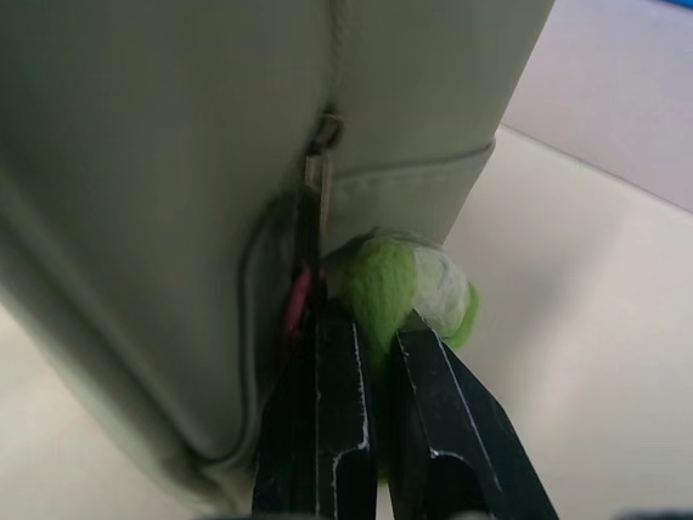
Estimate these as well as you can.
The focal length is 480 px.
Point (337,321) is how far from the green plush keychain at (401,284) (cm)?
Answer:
My estimate is 1.5cm.
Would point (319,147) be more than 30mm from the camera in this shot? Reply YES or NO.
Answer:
YES
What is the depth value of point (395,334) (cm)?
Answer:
Estimated at 7.8cm.
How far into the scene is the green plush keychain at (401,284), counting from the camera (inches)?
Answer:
It's 3.3in away.
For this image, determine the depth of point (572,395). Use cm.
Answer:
Somewhere near 15.3cm.
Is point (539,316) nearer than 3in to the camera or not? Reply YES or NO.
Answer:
NO
